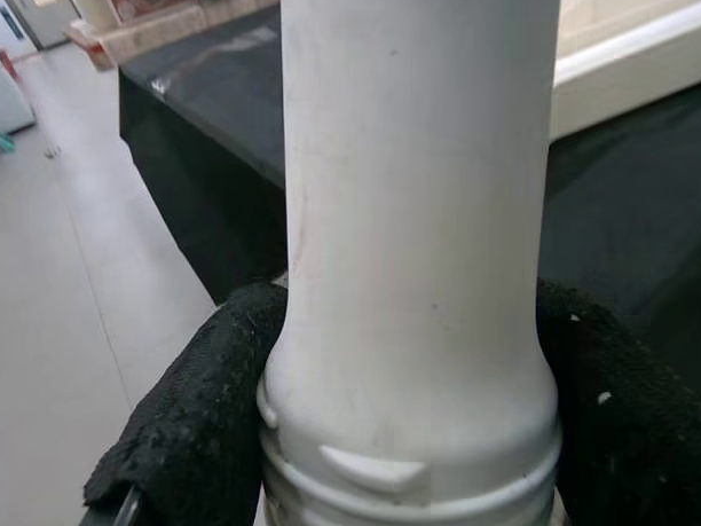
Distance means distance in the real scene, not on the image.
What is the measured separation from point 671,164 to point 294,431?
244 millimetres

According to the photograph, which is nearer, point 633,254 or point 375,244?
point 375,244

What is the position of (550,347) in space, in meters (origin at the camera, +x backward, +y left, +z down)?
(-0.071, -0.031, 0.013)

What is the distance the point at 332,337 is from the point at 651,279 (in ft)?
0.57

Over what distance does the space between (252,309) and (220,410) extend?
2.0 centimetres

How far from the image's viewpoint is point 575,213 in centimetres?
22.0

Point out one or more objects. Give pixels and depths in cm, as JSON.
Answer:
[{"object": "leg", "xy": [415, 214], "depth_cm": 5.6}]

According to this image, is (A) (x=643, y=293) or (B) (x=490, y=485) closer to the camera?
(B) (x=490, y=485)

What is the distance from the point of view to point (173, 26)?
1091mm

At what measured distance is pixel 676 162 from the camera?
227mm

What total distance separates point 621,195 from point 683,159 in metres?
0.04

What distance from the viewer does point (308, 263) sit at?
63 mm

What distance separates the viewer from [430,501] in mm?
59

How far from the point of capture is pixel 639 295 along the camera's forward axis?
7.12 inches

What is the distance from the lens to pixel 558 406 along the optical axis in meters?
0.07

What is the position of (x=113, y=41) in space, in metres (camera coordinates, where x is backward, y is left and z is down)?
(-1.046, 0.529, -0.495)

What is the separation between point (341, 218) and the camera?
2.29 inches

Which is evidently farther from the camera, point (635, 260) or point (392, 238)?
point (635, 260)
